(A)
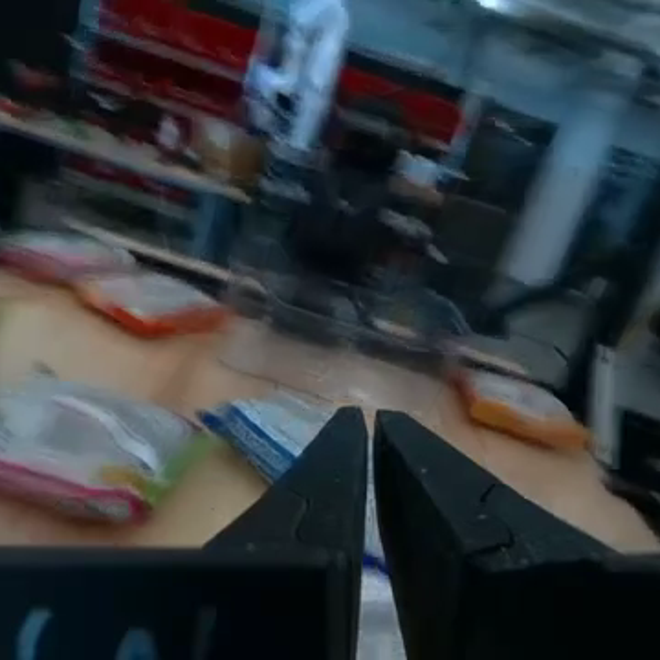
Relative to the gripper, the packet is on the left.
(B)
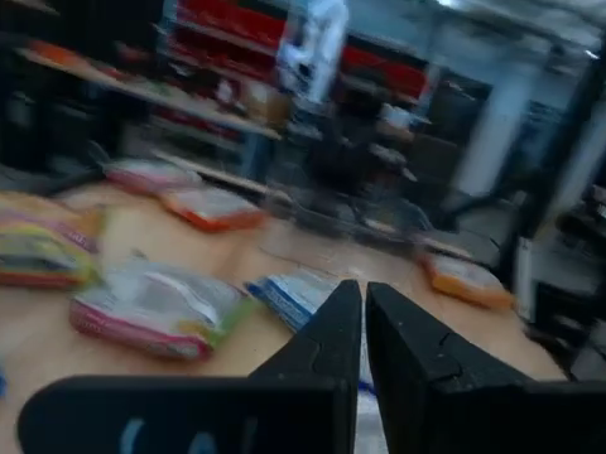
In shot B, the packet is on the left.
